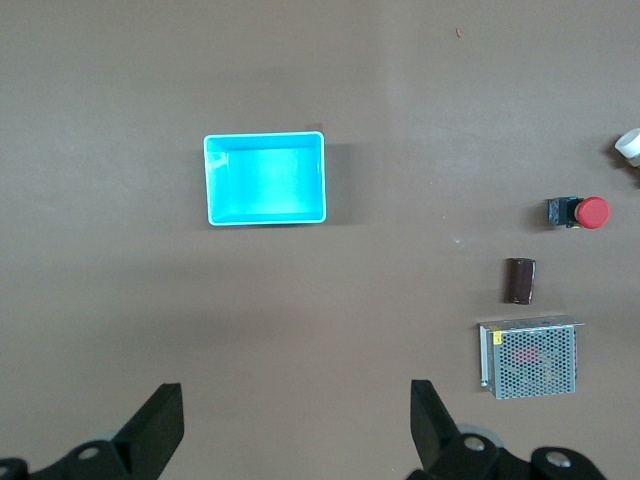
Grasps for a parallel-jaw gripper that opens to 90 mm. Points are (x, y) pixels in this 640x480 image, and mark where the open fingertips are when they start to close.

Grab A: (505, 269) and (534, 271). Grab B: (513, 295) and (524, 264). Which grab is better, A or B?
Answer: A

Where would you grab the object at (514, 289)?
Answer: [[502, 279], [534, 281]]

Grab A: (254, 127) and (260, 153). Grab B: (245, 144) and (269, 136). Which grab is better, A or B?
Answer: A

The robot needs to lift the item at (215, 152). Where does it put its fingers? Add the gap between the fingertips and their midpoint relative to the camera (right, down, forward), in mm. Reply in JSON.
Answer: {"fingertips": [[241, 126], [244, 155]], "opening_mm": 36, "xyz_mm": [-100, -129, 484]}

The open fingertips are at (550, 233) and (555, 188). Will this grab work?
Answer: No

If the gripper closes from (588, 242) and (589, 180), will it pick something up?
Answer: Yes

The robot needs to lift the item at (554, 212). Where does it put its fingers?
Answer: [[575, 235], [581, 189]]

